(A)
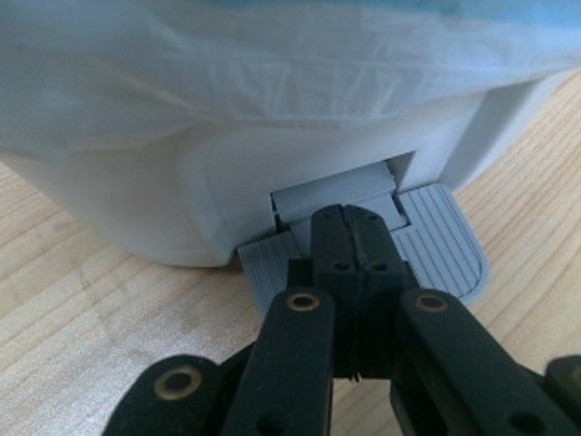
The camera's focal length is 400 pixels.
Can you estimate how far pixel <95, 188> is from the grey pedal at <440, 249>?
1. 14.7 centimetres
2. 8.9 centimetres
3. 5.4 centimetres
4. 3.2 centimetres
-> 2.
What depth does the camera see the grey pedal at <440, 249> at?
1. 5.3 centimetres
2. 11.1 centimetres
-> 2.
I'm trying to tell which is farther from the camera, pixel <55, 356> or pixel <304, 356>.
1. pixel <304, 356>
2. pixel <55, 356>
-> 2.
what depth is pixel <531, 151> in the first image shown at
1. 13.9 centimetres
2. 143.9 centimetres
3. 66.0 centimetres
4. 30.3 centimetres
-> 1.
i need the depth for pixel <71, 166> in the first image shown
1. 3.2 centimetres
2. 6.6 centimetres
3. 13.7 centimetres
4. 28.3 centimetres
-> 2.
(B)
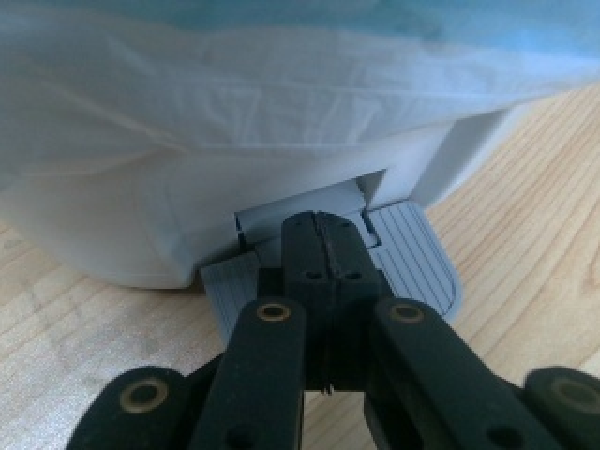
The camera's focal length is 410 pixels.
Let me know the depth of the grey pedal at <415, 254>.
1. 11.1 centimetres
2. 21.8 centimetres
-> 1.
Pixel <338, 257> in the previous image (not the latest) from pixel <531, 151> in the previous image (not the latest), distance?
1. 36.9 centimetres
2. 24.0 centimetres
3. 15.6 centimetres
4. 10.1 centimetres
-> 4.
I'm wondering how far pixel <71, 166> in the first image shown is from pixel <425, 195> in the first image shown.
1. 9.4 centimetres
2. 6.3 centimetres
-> 1.
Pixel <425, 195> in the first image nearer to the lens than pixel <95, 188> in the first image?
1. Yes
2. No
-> 2.
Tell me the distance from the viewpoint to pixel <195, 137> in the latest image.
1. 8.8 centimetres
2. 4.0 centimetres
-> 2.
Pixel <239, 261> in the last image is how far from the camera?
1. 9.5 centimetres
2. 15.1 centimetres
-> 1.
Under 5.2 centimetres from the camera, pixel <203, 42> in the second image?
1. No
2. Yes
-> 2.
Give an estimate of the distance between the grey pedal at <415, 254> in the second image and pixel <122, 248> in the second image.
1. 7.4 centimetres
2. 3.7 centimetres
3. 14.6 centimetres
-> 1.
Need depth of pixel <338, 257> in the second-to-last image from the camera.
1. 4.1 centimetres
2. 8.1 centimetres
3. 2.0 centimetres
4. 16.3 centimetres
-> 2.
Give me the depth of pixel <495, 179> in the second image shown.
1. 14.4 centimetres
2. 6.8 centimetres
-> 1.
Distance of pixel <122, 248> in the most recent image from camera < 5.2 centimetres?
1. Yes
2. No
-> 2.
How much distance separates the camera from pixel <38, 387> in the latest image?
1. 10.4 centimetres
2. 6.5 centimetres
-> 1.
